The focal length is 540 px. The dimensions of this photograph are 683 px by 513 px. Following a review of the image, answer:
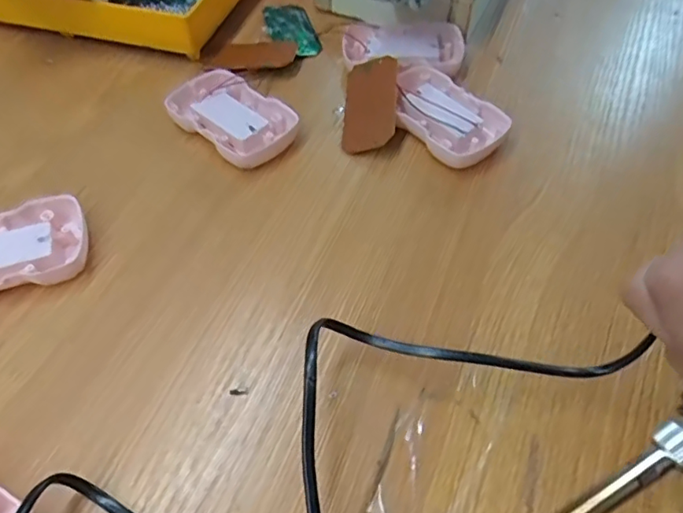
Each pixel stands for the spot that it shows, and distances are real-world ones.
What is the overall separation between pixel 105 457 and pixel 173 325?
0.069 m

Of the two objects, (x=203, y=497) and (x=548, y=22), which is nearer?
(x=203, y=497)

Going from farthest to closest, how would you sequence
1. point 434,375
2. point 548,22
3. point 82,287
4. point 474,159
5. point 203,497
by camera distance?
point 548,22, point 474,159, point 82,287, point 434,375, point 203,497

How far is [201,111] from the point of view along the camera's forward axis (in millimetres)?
363

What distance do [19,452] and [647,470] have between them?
24.8cm

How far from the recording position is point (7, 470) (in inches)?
9.33

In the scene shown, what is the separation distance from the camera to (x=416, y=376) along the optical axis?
26.7 centimetres

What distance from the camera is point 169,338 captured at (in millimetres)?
277

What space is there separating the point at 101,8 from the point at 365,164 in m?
0.231

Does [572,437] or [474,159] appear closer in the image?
[572,437]

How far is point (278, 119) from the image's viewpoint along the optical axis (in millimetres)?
364

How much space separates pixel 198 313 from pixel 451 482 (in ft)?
0.486

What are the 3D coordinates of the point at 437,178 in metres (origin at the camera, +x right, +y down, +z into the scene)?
(0.061, -0.050, 0.347)

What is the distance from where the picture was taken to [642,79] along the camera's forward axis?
40.5cm

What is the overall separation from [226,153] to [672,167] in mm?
282

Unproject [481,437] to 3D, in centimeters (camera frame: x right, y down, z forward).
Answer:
(6.3, 8.2, 24.7)

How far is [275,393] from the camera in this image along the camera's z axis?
0.261 m

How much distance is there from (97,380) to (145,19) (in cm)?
26.9

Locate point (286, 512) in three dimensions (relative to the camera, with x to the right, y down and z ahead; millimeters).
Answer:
(-23, 108, 229)

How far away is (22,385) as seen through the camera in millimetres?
262

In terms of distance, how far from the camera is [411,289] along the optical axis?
29.4 centimetres

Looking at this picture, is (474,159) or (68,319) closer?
(68,319)

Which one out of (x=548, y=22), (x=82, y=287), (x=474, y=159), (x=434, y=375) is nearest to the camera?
(x=434, y=375)
